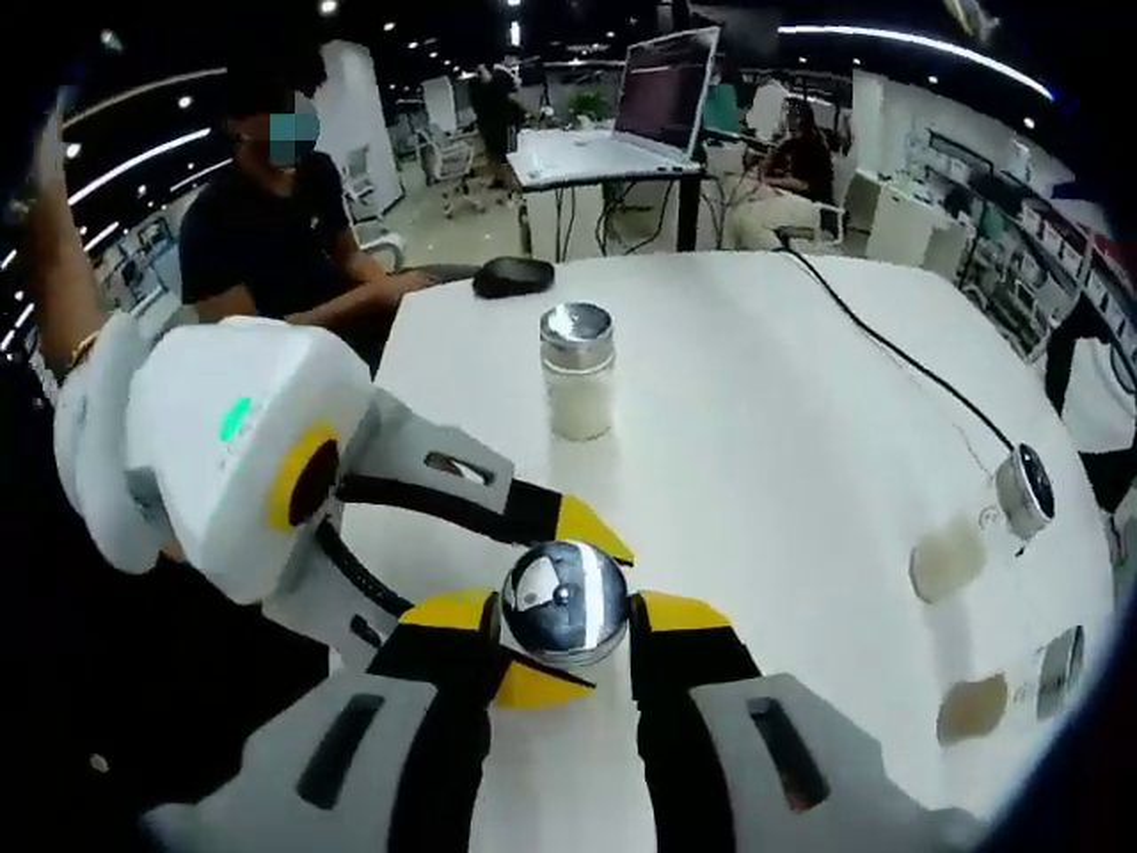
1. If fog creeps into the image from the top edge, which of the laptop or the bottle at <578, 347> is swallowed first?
the laptop
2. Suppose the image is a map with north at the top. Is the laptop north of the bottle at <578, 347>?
yes
